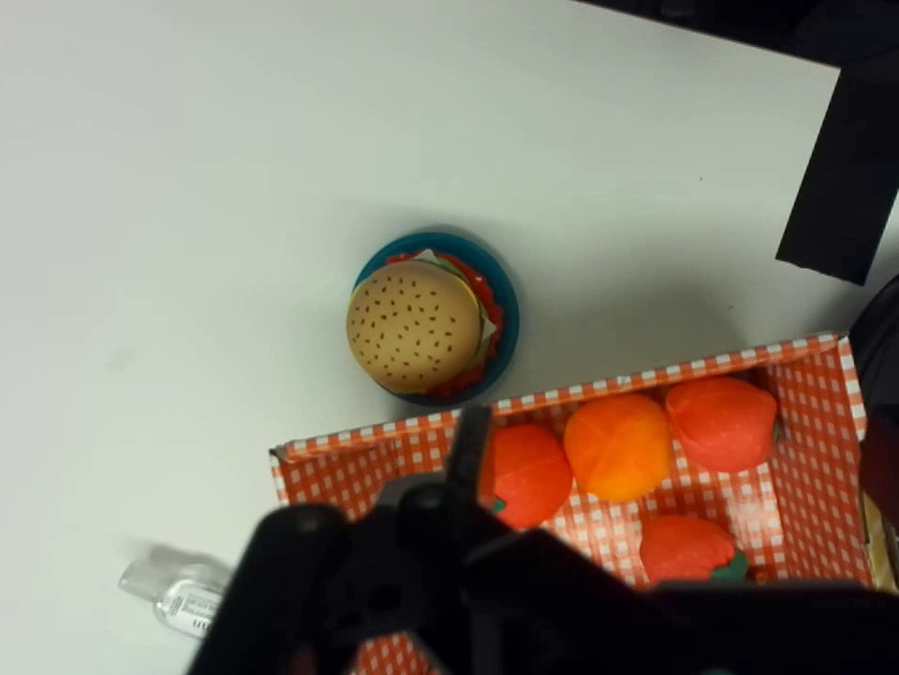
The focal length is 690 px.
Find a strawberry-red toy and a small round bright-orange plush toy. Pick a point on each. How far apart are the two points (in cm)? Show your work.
Strawberry-red toy: pixel (682, 548), depth ≈ 36.4 cm
Small round bright-orange plush toy: pixel (618, 448), depth ≈ 36.0 cm
Difference across the image ≈ 6.4 cm
Depth difference = 36.4 - 36.0 = 0.4 cm
Total distance = sqrt(difference across the image^2 + depth difference^2) = sqrt(6.4^2 + 0.4^2) = 6.4 cm
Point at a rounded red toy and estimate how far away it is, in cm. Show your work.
Location: (720, 422)
Opposite edges: (671, 425), (774, 425)
Span in pixels = 774 - 671 = 103 px
True span ≈ 5.2 cm
Distance from the camera = focal length * true span / span in pixels = 690 * 5.2 / 103 = 34.8 cm
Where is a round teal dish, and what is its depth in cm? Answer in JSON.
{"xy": [493, 267], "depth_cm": 39.2}
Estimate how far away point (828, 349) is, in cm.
29.3
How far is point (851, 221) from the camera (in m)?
0.38
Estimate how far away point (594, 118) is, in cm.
39.0
